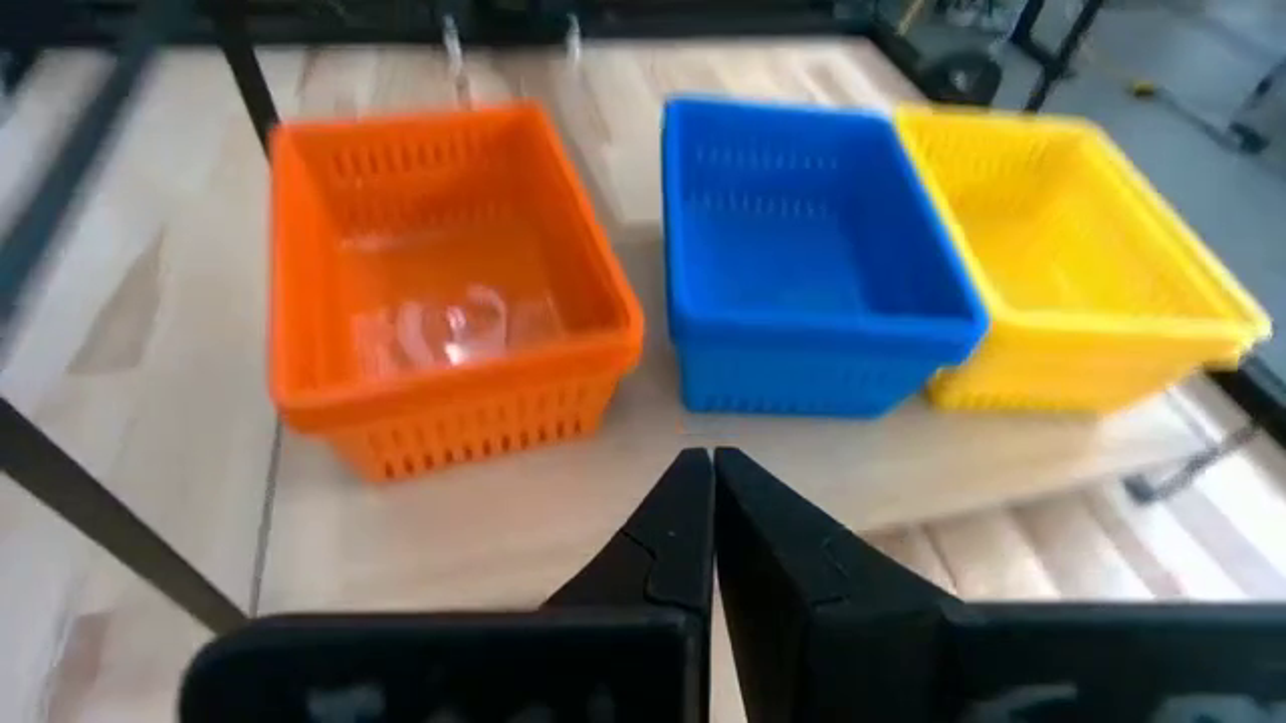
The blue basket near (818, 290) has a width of 11.4 cm.
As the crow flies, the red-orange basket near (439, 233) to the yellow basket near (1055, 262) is 32.3 cm.
